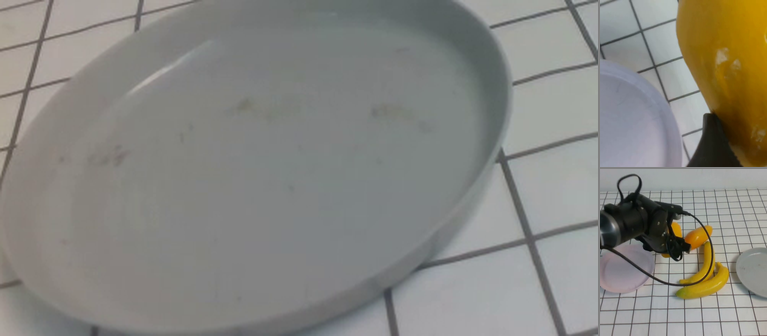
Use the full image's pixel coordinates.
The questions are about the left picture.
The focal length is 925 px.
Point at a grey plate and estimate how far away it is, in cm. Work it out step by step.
Position in the image: (257, 158)
Edge pixels: (2, 240), (511, 86)
Apparent size = sqrt((511 - 2)^2 + (240 - 86)^2) = 532 px
True size ≈ 18.8 cm
Depth = focal length * true size / apparent size = 925 * 18.8 / 532 = 32.7 cm
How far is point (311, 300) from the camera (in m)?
0.298
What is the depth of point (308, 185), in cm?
33.8
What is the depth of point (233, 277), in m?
0.312
